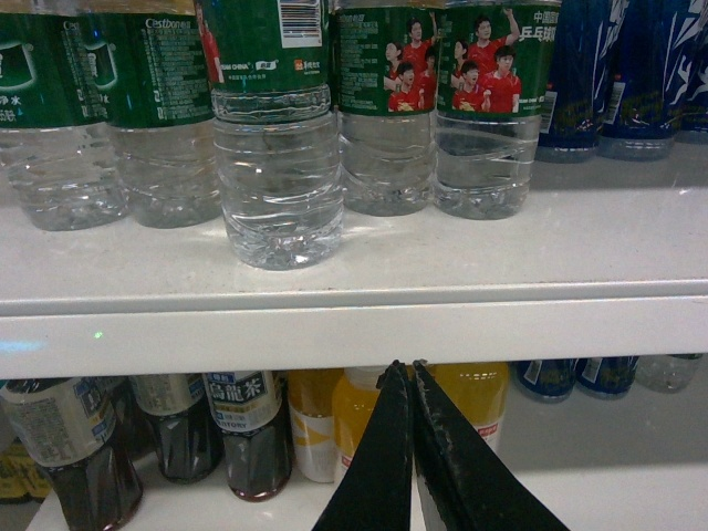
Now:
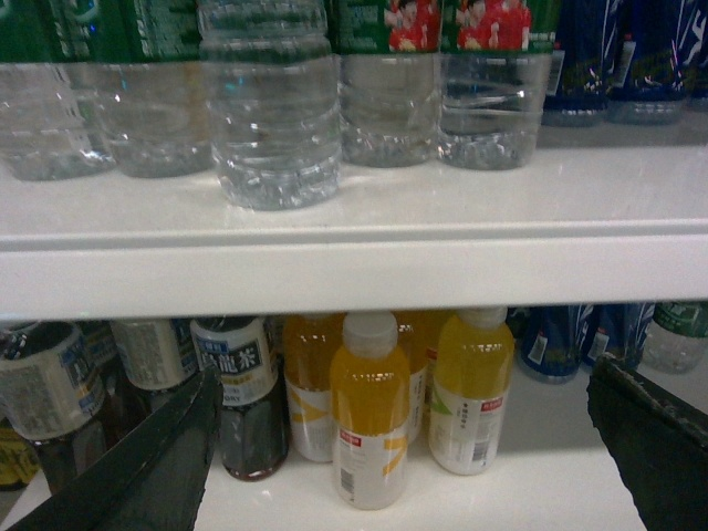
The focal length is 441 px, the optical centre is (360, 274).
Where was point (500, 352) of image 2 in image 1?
[495, 380]
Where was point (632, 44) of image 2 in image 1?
[621, 85]
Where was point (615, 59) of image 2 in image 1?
[605, 99]
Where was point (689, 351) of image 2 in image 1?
[680, 371]
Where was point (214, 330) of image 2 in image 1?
hidden
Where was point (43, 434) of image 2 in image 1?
[58, 461]
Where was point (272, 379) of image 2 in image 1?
[276, 406]
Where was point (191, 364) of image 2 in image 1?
[199, 390]
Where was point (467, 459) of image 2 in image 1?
hidden
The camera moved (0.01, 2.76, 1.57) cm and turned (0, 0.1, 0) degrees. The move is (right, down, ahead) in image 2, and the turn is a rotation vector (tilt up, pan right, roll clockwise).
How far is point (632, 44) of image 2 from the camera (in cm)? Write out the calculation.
In image 1: (621, 85)
Lens distortion: small
Without the rotation = (621, 85) rotated by (0, -0.1, 0) degrees = (620, 85)
Disparity in y = 85 - 44 = 41 px
Pixels from centre = 85 - 274 = -189 px
Depth = (focal length * move down - pixels from centre * move ahead) / disparity = (441 * 2.76 - (-189) * 1.57) / 41 = (1217.16 - (-296.73)) / 41 = 1513.89 / 41 = 36.9 cm
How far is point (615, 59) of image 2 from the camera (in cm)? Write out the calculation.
In image 1: (605, 99)
Lens distortion: small
Without the rotation = (605, 99) rotated by (0, -0.1, 0) degrees = (604, 99)
Disparity in y = 99 - 59 = 40 px
Pixels from centre = 99 - 274 = -175 px
Depth = (focal length * move down - pixels from centre * move ahead) / disparity = (441 * 2.76 - (-175) * 1.57) / 40 = (1217.16 - (-274.75)) / 40 = 1491.91 / 40 = 37.3 cm
